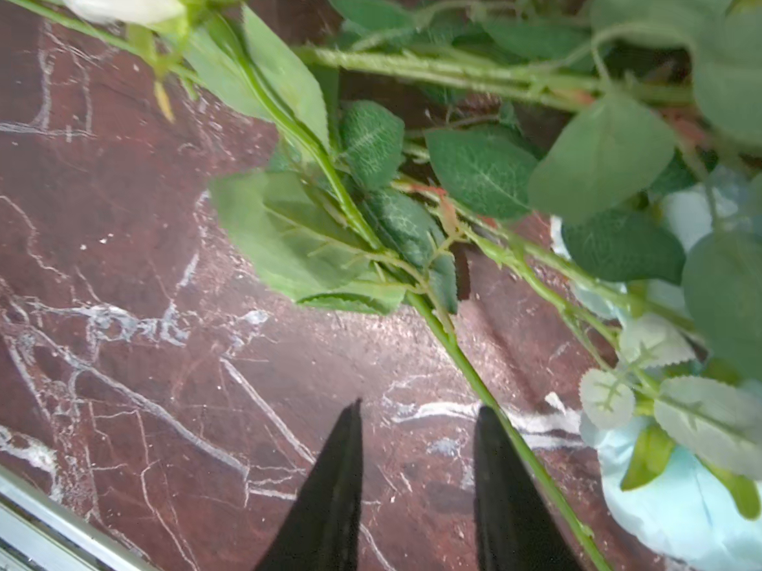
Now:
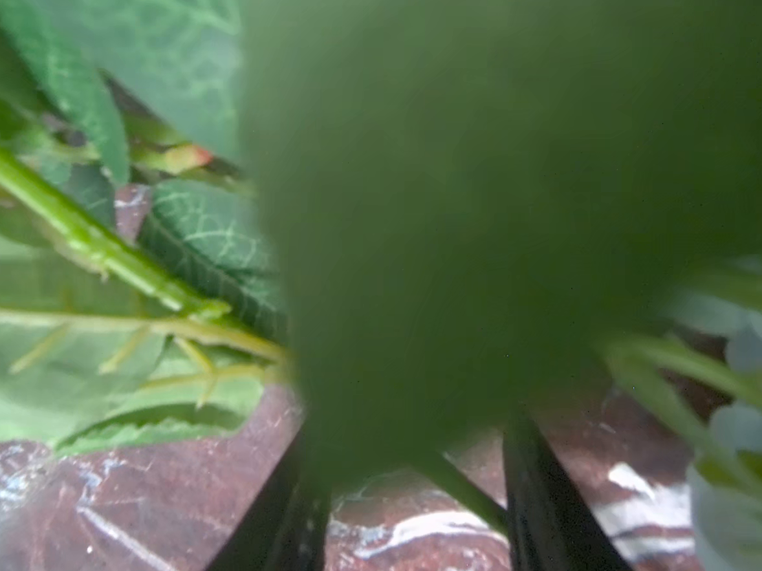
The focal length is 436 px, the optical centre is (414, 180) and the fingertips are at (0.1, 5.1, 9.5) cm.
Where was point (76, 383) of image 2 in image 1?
[330, 269]
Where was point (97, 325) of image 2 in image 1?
[342, 246]
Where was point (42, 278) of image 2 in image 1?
[318, 218]
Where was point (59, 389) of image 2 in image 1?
[324, 269]
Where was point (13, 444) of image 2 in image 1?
[202, 308]
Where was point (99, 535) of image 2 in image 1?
[229, 379]
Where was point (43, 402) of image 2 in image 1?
[316, 273]
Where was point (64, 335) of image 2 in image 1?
[329, 246]
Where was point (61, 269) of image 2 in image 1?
[325, 217]
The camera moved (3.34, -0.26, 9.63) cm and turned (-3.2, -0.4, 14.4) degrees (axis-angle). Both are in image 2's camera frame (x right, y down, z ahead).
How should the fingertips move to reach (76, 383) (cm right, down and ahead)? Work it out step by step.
In image 1: (330, 269)
Lens distortion: small
Corrected for the turn = (330, 269) rotated by (3.2, 0.4, -14.4) degrees = (355, 261)
Disparity in x = 355 - 76 = 279 px
Pixels from centre = 355 - 414 = -59 px
Depth = (focal length × move right - pixels from centre × move ahead) / disparity = (436 × 3.34 - (-59) × 9.63) / 279 = (1456.24 - (-568.17)) / 279 = 2024.41 / 279 = 7.3 cm
Right of the camera ≈ -5.7 cm
Down from the camera ≈ 3.2 cm
Offset = (right, down, depth) - fingertips = (-5.7, 3.2, 7.3) - (0.1, 5.1, 9.5) = (-5.8, -1.9, -2.2) cm
Would the fingertips close on that exact spot? no
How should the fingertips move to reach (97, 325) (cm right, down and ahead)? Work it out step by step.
In image 1: (342, 246)
Lens distortion: small
Corrected for the turn = (342, 246) rotated by (3.2, 0.4, -14.4) degrees = (361, 237)
Disparity in x = 361 - 97 = 264 px
Pixels from centre = 361 - 414 = -53 px
Depth = (focal length × move right - pixels from centre × move ahead) / disparity = (436 × 3.34 - (-53) × 9.63) / 264 = (1456.24 - (-510.39)) / 264 = 1966.63 / 264 = 7.4 cm
Right of the camera ≈ -5.4 cm
Down from the camera ≈ 2.3 cm
Offset = (right, down, depth) - fingertips = (-5.4, 2.3, 7.4) - (0.1, 5.1, 9.5) = (-5.5, -2.8, -2.1) cm
Would the fingertips close on that exact spot? no
